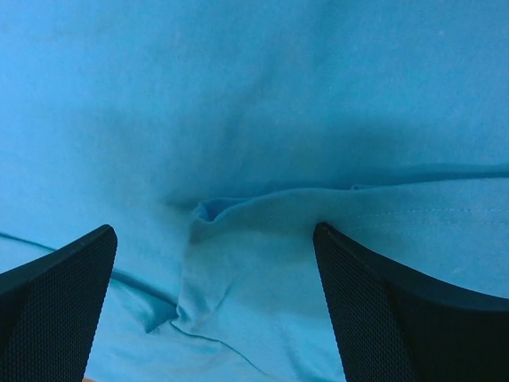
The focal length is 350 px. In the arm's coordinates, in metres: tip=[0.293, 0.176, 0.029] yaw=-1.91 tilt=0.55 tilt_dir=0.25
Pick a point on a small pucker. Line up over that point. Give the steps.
Small pucker: pixel (206, 211)
Going straight down, the gripper lands at: (221, 218)
Offset right in the picture: about -0.007 m
Offset up in the picture: about 0.003 m
Picture right, in the arm's axes = (cos(yaw), sin(yaw)) = (cos(-1.91), sin(-1.91)) = (-0.333, -0.943)
Picture up, in the arm's axes = (-sin(yaw), cos(yaw)) = (0.943, -0.333)
Move = offset right * picture right + offset up * picture up = -0.007 * (-0.333, -0.943) + 0.003 * (0.943, -0.333) = (0.005, 0.006) m
New position = tip + move = (0.293, 0.176) + (0.005, 0.006) = (0.298, 0.182) m
Distance to move = sqrt(0.005^2 + 0.006^2) = 0.008 m
Lined up already (within 0.02 m)? 0.008 < 0.02, so yes
